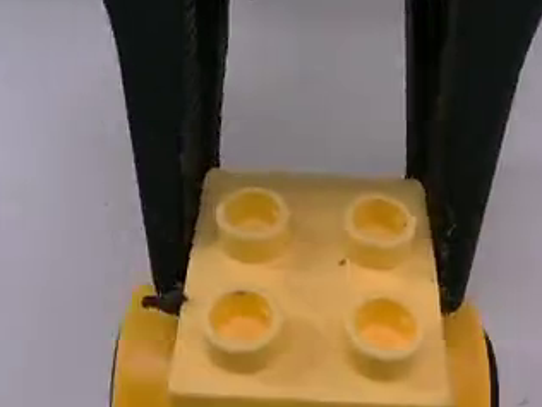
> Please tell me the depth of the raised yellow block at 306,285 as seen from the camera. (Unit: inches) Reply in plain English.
About 3.3 inches from the camera.
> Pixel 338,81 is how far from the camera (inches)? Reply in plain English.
Depth: 8.2 inches.
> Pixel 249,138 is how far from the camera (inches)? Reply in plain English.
Somewhere near 7.4 inches.
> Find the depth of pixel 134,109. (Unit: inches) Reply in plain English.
Its depth is about 3.4 inches.
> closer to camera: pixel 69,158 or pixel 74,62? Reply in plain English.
Pixel 69,158, it seems.
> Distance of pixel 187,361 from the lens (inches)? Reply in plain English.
3.0 inches, roughly.
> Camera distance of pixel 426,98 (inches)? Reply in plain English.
It's 4.3 inches away.
